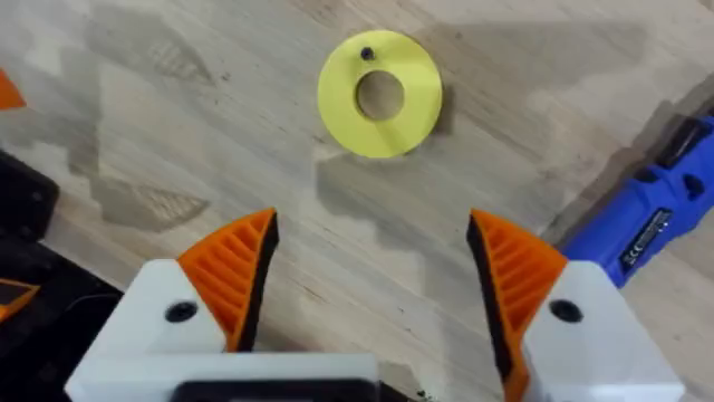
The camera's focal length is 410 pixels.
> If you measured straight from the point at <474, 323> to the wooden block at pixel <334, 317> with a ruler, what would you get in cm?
I can't tell, because I don't see any wooden block.
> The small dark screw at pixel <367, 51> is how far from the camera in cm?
About 27.4 centimeters from the camera.
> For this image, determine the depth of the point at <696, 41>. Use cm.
I'd estimate 26.8 centimeters.
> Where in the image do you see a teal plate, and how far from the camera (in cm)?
I'd need a view that shows the teal plate, and this one doesn't.
